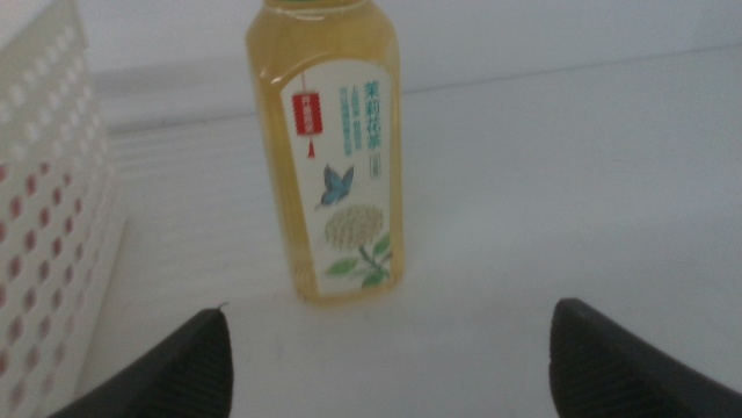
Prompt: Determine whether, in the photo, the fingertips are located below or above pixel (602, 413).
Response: Above

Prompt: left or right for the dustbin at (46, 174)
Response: left

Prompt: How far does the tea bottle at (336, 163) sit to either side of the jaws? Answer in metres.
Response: left by 0.019

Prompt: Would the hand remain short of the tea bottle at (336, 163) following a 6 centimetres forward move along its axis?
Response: Yep

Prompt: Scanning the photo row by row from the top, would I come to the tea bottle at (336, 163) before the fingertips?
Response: Yep

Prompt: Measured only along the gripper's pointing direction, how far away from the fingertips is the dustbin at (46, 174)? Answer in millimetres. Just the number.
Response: 132

